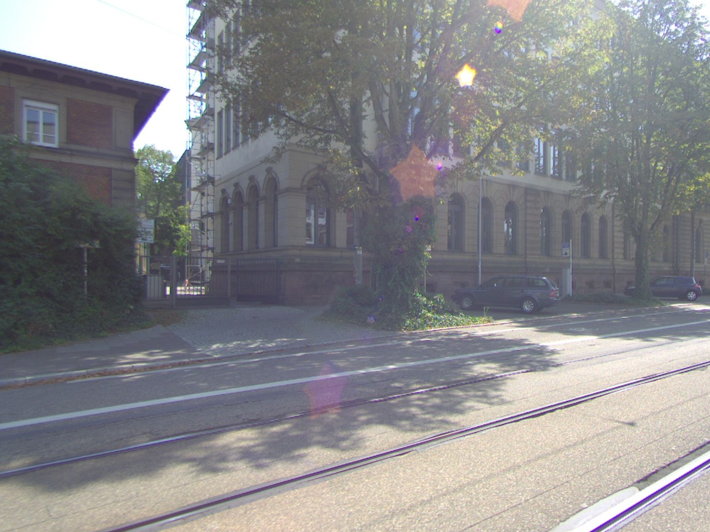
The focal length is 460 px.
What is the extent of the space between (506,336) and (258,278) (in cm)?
1308

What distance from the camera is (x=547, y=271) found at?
1086 inches

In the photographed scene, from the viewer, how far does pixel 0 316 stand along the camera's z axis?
9460 mm

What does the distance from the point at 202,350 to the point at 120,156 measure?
30.7 ft

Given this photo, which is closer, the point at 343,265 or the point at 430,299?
the point at 430,299

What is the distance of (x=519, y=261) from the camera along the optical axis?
1033 inches

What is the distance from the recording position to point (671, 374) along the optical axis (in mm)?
6209

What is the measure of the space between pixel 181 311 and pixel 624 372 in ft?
42.0

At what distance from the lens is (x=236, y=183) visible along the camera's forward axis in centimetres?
2414

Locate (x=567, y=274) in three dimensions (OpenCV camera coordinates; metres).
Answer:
(11.64, 0.46, 24.53)

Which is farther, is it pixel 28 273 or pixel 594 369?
pixel 28 273

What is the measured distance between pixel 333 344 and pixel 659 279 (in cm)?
2511

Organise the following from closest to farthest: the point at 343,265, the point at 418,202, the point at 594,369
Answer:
the point at 594,369
the point at 418,202
the point at 343,265

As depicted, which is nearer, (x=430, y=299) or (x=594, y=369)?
(x=594, y=369)

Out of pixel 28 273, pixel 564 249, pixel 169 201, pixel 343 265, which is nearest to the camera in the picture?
pixel 28 273

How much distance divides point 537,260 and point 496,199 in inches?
190

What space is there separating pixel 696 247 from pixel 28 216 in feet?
158

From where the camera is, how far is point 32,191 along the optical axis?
1097 centimetres

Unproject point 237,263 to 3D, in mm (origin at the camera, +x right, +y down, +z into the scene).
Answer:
(-5707, -126, 23261)

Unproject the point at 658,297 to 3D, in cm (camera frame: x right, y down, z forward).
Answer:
(1544, 155, 2235)

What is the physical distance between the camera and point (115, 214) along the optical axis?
11466mm

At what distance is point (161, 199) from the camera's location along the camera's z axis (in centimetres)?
6166

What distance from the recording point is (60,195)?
34.1ft
